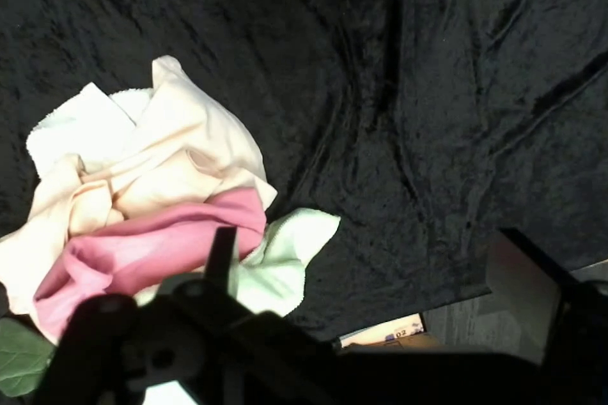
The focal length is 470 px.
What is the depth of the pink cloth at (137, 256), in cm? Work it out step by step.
Physical span ≈ 20.3 cm
Opposite edges: (34, 303), (260, 202)
Apparent span = √((260 − 34)² + (303 − 202)²) = 248 px
Depth = focal length × physical span ÷ apparent span = 470 × 20.3 ÷ 248 = 38.5 cm
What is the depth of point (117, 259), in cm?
37.3
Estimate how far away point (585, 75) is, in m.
0.528
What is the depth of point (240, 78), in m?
0.462
